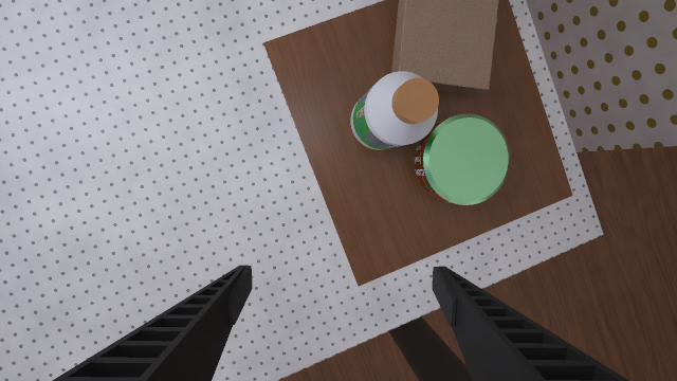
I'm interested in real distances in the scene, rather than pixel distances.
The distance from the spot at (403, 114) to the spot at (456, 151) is 4 inches.
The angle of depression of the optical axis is 82°.
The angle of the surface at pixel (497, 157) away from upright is 90°.
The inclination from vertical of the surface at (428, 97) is 90°.
